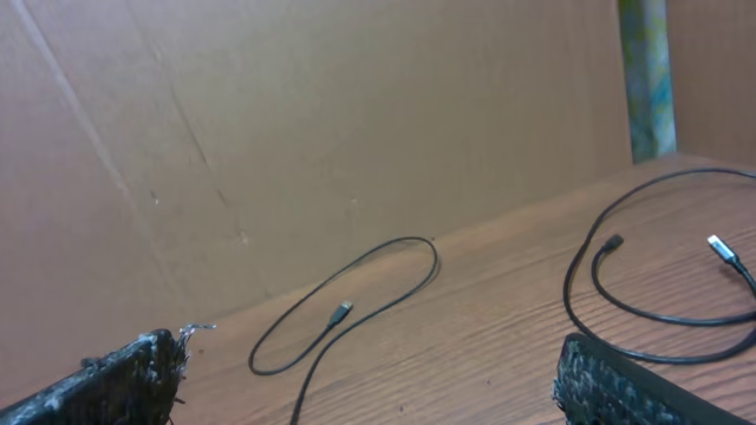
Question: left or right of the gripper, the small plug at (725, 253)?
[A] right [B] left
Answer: [A]

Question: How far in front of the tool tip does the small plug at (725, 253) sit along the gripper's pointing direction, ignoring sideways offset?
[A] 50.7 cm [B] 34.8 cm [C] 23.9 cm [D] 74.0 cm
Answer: [C]

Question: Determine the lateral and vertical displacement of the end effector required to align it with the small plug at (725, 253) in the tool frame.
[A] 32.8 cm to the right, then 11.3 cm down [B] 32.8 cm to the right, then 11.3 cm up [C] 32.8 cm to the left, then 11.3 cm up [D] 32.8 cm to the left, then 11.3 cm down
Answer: [A]

